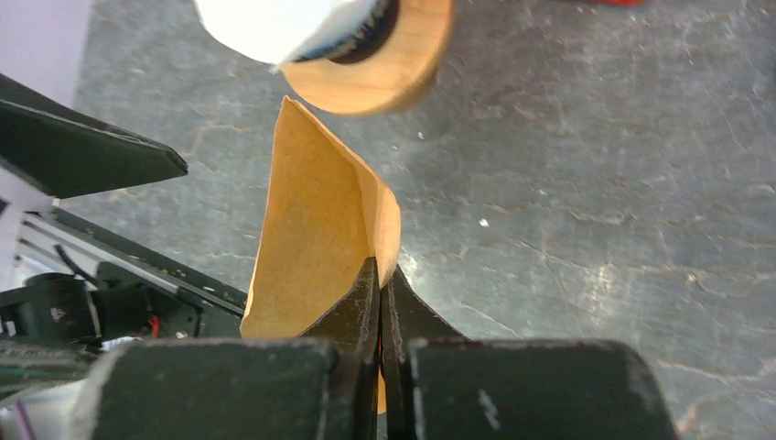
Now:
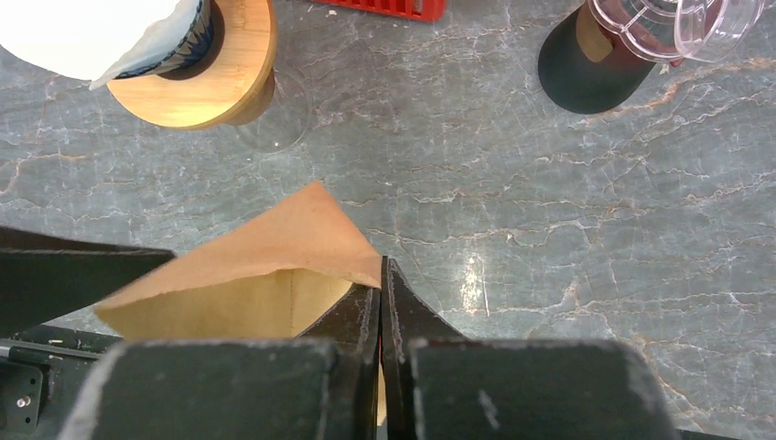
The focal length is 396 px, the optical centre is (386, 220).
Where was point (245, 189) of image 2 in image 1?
[387, 178]
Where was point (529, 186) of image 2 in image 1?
[733, 220]
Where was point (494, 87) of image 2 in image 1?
[704, 89]
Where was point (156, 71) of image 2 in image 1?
[328, 56]
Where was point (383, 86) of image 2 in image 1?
[554, 80]
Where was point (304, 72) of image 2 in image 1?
[465, 60]
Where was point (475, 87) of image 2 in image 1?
[676, 88]
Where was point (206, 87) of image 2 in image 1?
[372, 74]
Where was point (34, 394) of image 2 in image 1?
[189, 330]
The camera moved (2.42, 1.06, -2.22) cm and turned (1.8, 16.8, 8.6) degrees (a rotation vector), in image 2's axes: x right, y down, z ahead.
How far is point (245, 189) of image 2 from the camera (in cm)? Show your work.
In image 1: (387, 178)
Lens distortion: small
Corrected for the turn = (387, 178) rotated by (-1.8, -16.8, -8.6) degrees = (262, 198)
Disparity in x = 262 - 245 = 17 px
Pixels from centre = 262 - 386 = -124 px
Depth = (focal length * move right - pixels from centre * move ahead) / disparity = (396 * 2.42 - (-124) * (-2.22)) / 17 = (958.32 - 275.28) / 17 = 683.04 / 17 = 40.2 cm
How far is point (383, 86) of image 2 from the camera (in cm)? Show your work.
In image 1: (554, 80)
Lens distortion: small
Corrected for the turn = (554, 80) rotated by (-1.8, -16.8, -8.6) degrees = (409, 89)
Disparity in x = 409 - 383 = 26 px
Pixels from centre = 409 - 386 = 23 px
Depth = (focal length * move right - pixels from centre * move ahead) / disparity = (396 * 2.42 - 23 * (-2.22)) / 26 = (958.32 - (-51.06)) / 26 = 1009.38 / 26 = 38.8 cm
